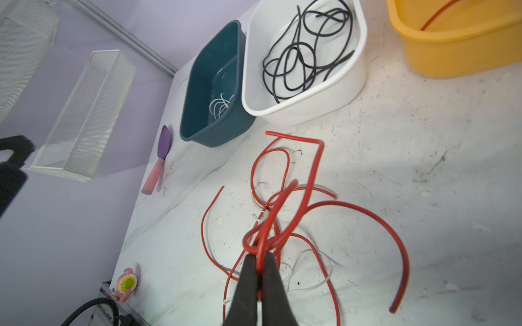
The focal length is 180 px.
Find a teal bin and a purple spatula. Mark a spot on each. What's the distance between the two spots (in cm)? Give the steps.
Teal bin: pixel (216, 72), depth ≈ 47.5 cm
Purple spatula: pixel (164, 144), depth ≈ 55.2 cm
Difference across the image ≈ 24.3 cm
Depth difference = 55.2 − 47.5 = 7.7 cm
Straight-line distance = √(difference across the image² + depth difference²) = √(24.3² + 7.7²) = 25.5 cm
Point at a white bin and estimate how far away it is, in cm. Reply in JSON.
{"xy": [330, 94], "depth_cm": 20.1}
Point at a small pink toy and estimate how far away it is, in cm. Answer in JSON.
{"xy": [127, 281], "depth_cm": 38.6}
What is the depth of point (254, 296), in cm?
6.6
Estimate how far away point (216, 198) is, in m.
0.331
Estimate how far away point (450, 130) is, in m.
0.164
